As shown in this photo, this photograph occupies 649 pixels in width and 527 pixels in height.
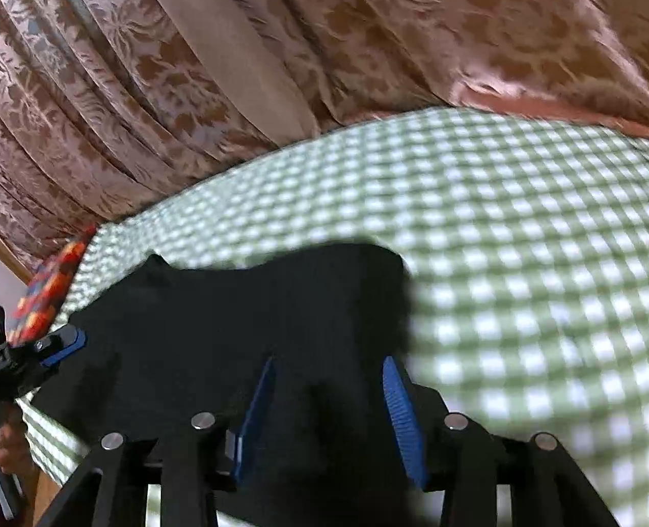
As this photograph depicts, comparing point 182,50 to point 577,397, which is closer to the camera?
point 577,397

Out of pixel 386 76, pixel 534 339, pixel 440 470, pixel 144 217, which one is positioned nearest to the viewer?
pixel 440 470

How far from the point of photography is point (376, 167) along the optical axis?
0.351 meters

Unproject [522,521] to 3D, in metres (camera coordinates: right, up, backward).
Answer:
(0.045, -0.056, -0.041)

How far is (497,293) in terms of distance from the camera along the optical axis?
195 millimetres

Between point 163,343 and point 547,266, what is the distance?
1.084 ft

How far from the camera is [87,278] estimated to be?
0.572 meters

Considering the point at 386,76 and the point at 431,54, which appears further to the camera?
the point at 386,76

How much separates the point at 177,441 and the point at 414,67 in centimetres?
47.2

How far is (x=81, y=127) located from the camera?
0.432 meters

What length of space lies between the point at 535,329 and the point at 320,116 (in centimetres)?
42.5

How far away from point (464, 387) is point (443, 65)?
1.287ft

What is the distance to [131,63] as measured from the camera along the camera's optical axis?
0.342 meters

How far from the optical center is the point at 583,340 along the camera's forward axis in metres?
0.147

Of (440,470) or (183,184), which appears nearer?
(440,470)

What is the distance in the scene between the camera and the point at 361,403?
0.485 feet

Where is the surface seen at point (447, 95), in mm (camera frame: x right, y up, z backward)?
(173, 242, -374)

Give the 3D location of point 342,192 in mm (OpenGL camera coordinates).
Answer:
(20, 80, -345)

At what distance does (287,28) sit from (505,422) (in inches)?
18.46

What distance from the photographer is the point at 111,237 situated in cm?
63.7

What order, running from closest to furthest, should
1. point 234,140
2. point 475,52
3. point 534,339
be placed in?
point 534,339
point 475,52
point 234,140

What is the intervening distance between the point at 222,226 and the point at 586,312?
1.336ft

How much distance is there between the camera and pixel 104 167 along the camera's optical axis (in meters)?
0.513
